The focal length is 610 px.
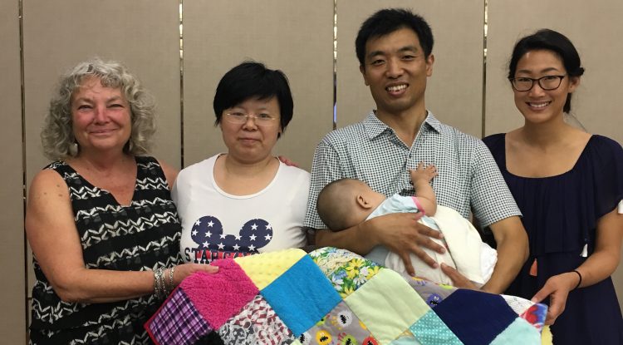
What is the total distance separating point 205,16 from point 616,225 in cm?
224

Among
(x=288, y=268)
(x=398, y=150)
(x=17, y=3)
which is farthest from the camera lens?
(x=17, y=3)

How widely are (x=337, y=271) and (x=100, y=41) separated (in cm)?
215

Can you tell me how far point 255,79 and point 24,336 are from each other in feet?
7.43

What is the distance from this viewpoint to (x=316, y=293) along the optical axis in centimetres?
173

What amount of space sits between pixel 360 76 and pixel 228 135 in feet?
4.69

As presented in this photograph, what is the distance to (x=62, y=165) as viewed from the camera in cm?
202

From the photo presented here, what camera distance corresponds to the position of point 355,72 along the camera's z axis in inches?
131

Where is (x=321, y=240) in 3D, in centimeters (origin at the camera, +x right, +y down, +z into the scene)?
(3, 23, 201)

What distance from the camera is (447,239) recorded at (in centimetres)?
178

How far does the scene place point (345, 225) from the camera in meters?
1.95

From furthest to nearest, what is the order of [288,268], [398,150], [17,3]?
[17,3] → [398,150] → [288,268]

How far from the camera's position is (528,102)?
7.09 ft

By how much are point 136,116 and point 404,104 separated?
3.13 feet

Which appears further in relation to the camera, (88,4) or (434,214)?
(88,4)

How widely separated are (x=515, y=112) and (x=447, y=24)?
0.63 meters

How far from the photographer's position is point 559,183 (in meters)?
2.13

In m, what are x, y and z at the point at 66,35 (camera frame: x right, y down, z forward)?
(-1.30, -0.72, 3.21)

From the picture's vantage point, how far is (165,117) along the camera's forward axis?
3275 millimetres

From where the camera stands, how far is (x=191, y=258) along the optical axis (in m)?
2.00

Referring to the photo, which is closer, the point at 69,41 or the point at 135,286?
the point at 135,286

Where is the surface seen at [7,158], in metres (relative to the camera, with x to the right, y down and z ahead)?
(-1.63, -0.08, 3.27)

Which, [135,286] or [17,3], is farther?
[17,3]
